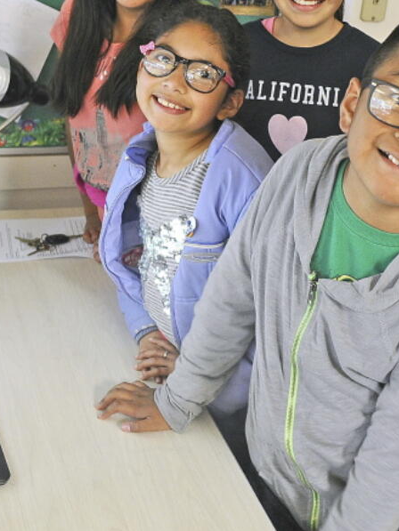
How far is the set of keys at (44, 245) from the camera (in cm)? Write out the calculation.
Opposite edges: (21, 242), (79, 236)
Real span: about 12.8 cm
Apparent span = sqrt((79 - 21)^2 + (242 - 236)^2) = 58 px
Focal length: about 790 px
Depth = focal length * real span / apparent span = 790 * 12.8 / 58 = 174.3 cm
